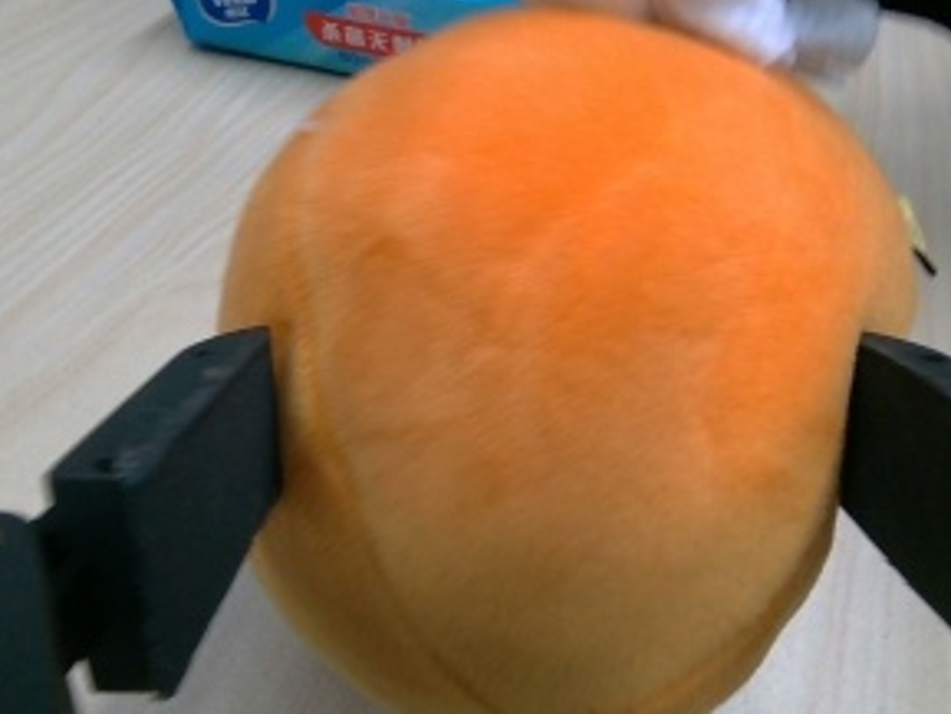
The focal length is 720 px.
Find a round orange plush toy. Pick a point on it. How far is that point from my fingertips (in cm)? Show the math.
Where the fingertips would meet: pixel (550, 367), depth: about 11.4 cm
Round orange plush toy: pixel (570, 264), depth: about 8.2 cm
Forward = object depth - fingertip depth = 8.2 - 11.4 = -3.2 cm
Right of the fingertips: about 0.0 cm
Down from the fingertips: about -1.4 cm
Total distance = sqrt(forward^2 + right^2 + down^2) = sqrt((-3.2)^2 + 0.0^2 + (-1.4)^2) = 3.5 cm
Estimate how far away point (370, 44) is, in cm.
28.2
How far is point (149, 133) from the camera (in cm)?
26.8
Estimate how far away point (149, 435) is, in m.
0.065
